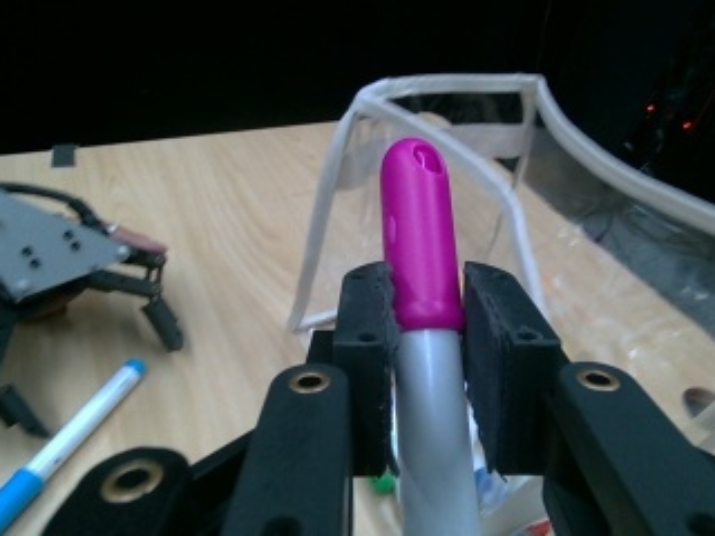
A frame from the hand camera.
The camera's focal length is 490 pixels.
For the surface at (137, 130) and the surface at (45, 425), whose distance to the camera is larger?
The surface at (137, 130).
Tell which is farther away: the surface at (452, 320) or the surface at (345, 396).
The surface at (452, 320).
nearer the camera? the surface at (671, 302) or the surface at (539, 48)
The surface at (671, 302).
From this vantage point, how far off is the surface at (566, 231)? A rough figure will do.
57 cm.
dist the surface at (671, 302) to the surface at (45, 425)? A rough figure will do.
56 cm.
